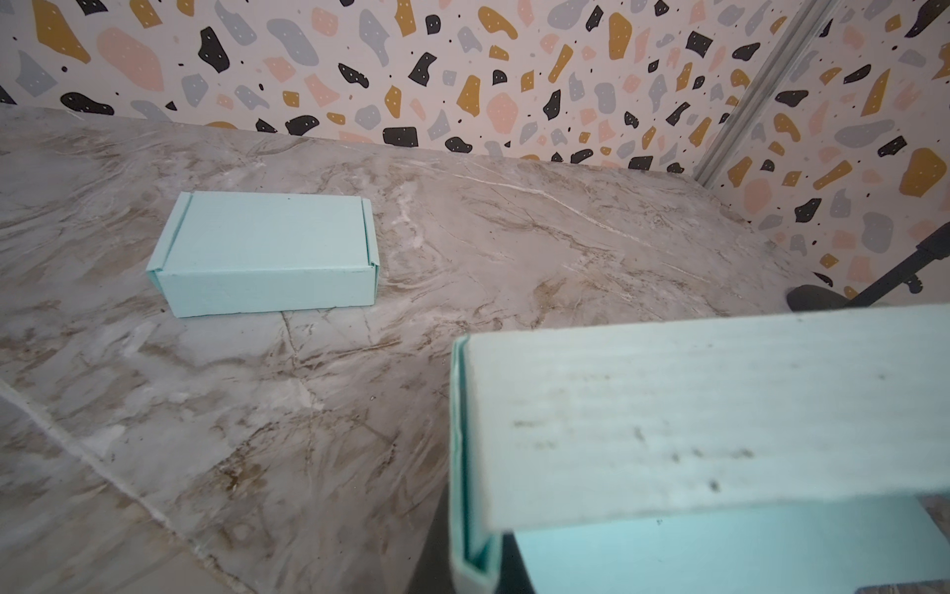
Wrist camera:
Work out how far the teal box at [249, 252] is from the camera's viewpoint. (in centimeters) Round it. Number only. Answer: 26
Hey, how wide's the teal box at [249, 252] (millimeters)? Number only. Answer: 108
